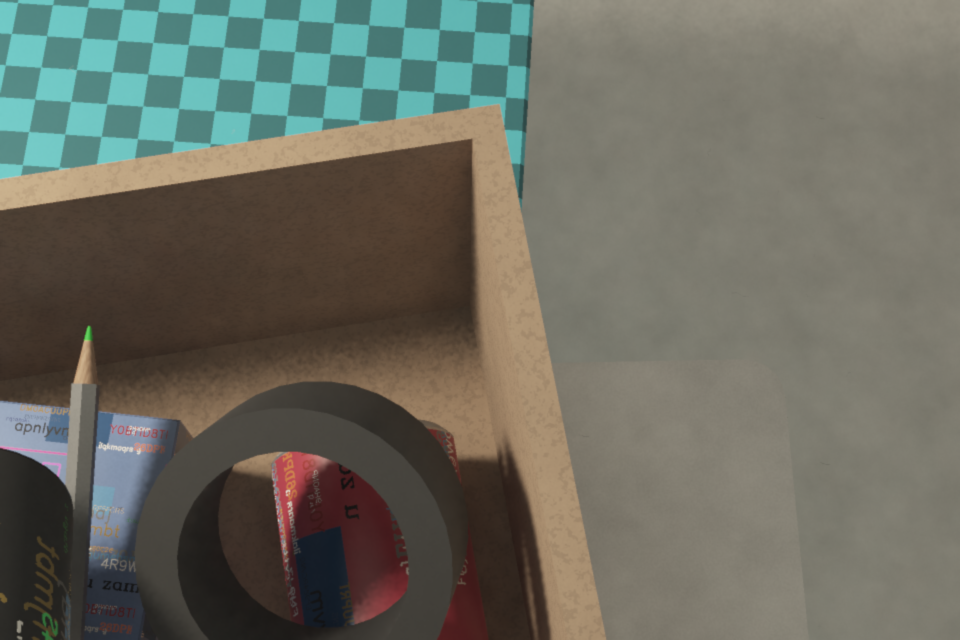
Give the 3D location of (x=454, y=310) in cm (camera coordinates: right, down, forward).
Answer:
(-1.1, -0.4, 63.0)

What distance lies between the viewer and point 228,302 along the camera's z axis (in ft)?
1.89

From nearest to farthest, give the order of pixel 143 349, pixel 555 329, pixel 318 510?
pixel 318 510 < pixel 143 349 < pixel 555 329

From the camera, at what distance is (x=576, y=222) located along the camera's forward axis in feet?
4.29

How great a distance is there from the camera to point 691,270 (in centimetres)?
129.4

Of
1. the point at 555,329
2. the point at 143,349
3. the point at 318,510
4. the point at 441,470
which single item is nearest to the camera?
the point at 441,470

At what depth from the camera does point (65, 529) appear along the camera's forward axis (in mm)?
457

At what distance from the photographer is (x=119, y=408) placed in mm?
613

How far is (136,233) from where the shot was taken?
0.50 metres

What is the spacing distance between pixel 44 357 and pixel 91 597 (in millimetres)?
130

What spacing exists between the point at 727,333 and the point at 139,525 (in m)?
0.88

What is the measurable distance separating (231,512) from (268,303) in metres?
0.09

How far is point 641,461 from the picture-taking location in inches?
24.07

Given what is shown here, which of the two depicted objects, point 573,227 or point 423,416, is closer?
point 423,416

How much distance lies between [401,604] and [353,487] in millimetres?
59

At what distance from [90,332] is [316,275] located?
98 millimetres

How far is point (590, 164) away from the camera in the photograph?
4.354 feet

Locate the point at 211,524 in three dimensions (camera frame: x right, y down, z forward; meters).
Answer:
(-0.095, 0.072, 0.498)

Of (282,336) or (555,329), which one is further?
(555,329)

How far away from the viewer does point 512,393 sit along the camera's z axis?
1.563 feet

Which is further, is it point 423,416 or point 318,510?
point 423,416

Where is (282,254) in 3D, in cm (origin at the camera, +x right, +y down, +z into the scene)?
(-7.5, -2.5, 53.8)

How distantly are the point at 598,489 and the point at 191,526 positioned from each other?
0.20 m
